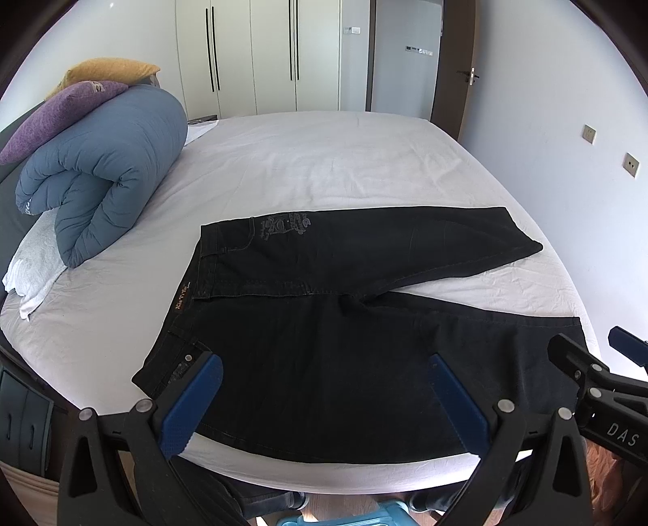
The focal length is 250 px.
(1) Pixel [371, 67] is how far from the camera? (in centimeters)
Solution: 206.8 centimeters
(2) Check whether the distance from the camera to pixel [342, 89] exceeds 130 centimeters. Reply YES or NO.
Solution: YES
(3) Is the separation between pixel [504, 349] and the camera under 22 centimeters? Reply YES or NO.
Solution: NO
(4) Which has more distance from the camera: pixel [343, 324] or pixel [435, 274]?
Solution: pixel [435, 274]
(5) At what distance from the camera does pixel [442, 87] appear? (in centimeters)
Solution: 186.6 centimeters
(6) Based on this photo, what's the distance between pixel [119, 365] and pixel [435, 274]? (in centimeters)
Solution: 55.7 centimeters
(7) Could you check if pixel [119, 365] is closer to the camera than 16 centimeters? Reply YES or NO.
Solution: NO
